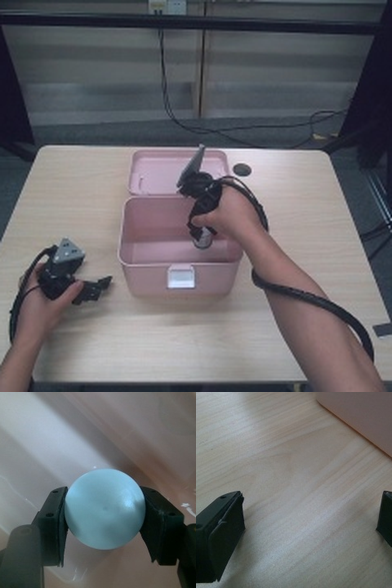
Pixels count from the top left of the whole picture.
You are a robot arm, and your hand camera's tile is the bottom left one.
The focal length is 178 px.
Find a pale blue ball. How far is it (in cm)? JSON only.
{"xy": [104, 509], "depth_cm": 8.5}
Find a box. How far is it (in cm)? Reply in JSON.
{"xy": [7, 469], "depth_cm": 17.7}
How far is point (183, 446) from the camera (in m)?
0.167
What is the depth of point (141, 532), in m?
0.094
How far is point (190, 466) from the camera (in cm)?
17.1
